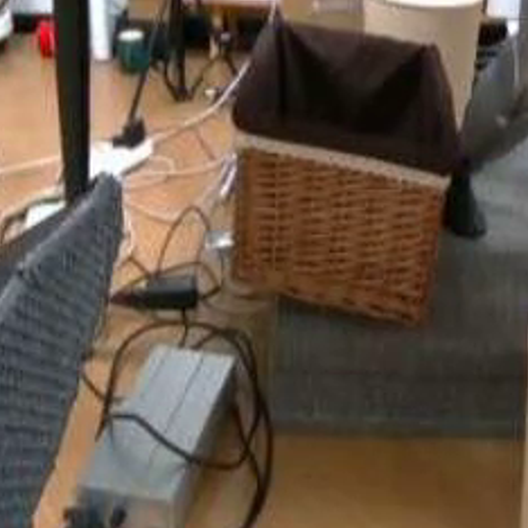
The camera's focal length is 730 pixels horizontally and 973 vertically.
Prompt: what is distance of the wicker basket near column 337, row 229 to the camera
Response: roughly 1054 mm

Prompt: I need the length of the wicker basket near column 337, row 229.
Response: roughly 290 mm

